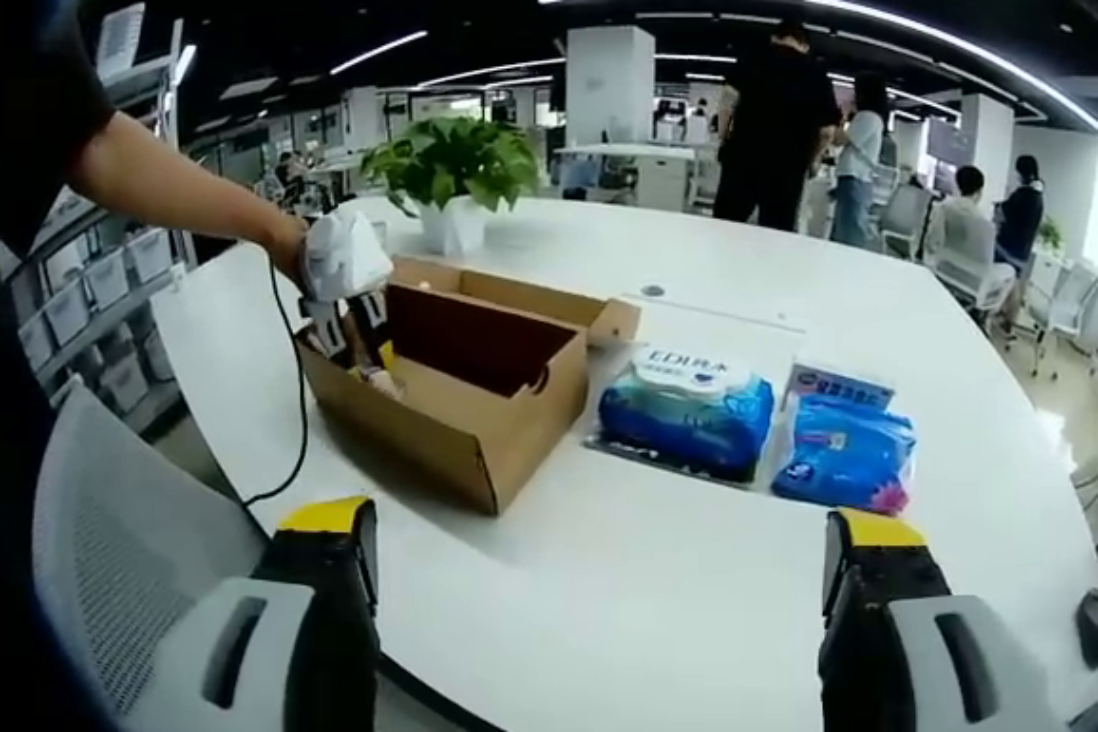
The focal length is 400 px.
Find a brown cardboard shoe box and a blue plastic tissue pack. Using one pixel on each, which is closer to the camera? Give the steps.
Brown cardboard shoe box: pixel (491, 371), depth ≈ 42.6 cm
Blue plastic tissue pack: pixel (701, 409), depth ≈ 31.6 cm
Depths: 31.6 < 42.6
Closer to the camera: blue plastic tissue pack
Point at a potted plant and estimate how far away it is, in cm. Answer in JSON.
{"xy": [456, 166], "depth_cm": 70.3}
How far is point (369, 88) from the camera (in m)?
4.867
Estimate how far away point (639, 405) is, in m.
0.338
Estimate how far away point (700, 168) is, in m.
3.201
